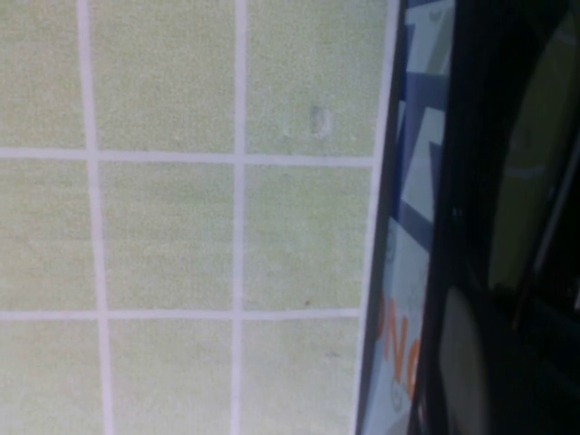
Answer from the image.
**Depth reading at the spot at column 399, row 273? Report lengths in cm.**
Estimated at 15.1 cm.

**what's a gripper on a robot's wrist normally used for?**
It's normally used for grasping and moving objects.

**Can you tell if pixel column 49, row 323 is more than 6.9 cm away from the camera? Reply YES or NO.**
YES.

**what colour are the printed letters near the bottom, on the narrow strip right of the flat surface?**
The letters are orange.

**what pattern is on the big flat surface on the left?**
A grid of pale lines

